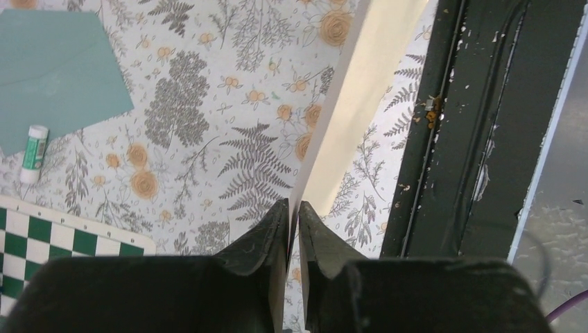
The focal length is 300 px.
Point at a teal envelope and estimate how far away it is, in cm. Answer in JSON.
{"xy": [64, 93], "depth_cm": 40.3}
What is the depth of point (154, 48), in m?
0.380
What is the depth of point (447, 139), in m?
0.359
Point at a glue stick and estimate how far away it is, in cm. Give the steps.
Pixel: (37, 131)
Endpoints: (28, 183), (39, 125)
Size in the image = sqrt((39 - 28)^2 + (183 - 125)^2) = 59 px
Physical size ≈ 8.4 cm
Depth = focal length * physical size / size in the image = 300 * 8.4 / 59 = 42.7 cm
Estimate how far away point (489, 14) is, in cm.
33.0
